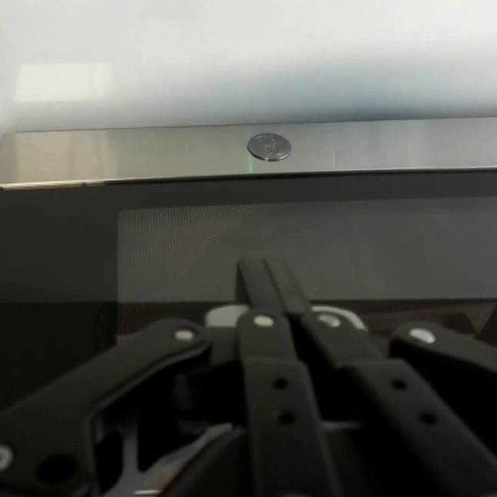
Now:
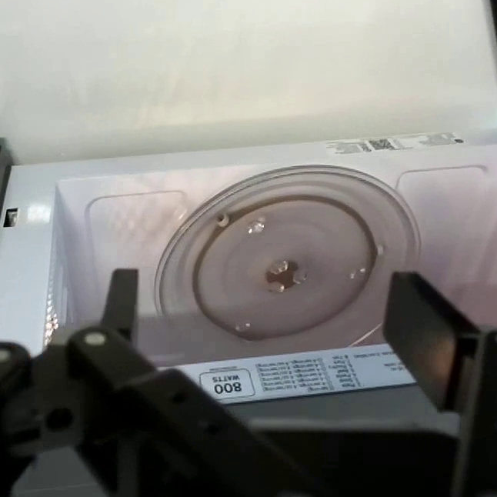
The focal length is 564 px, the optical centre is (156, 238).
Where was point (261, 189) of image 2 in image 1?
hidden
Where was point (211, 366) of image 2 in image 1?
hidden
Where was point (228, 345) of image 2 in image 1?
hidden
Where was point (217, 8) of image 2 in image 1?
[251, 28]
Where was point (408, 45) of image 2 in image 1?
[469, 64]
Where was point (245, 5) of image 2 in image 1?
[284, 23]
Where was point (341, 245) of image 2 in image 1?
hidden
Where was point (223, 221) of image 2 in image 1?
hidden
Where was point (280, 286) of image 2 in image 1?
hidden
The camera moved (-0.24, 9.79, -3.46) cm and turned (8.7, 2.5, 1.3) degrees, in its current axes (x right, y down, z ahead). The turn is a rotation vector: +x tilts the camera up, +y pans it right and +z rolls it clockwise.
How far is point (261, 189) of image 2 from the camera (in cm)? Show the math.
Match in image 1: hidden, so can't triangulate
Depth by eye ≈ 49.7 cm
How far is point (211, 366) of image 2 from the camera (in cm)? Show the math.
Match in image 1: hidden, so can't triangulate
Depth by eye ≈ 31.5 cm
